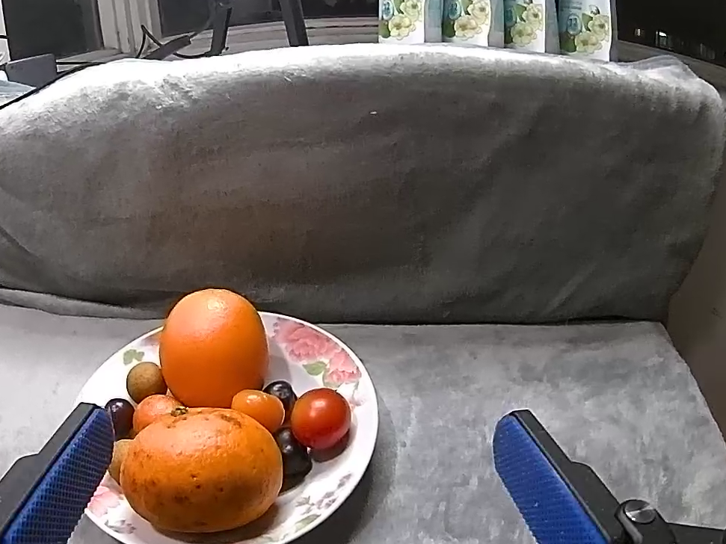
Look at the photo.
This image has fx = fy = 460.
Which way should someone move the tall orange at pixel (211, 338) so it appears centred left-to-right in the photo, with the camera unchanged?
right
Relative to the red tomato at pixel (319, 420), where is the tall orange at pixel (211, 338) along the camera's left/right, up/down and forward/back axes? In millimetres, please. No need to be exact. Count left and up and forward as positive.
[57, 37, 26]
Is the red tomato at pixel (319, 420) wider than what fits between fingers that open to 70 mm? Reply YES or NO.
NO
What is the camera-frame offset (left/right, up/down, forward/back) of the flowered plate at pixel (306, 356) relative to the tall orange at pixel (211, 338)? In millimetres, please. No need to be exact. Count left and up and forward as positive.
[-52, -16, 43]
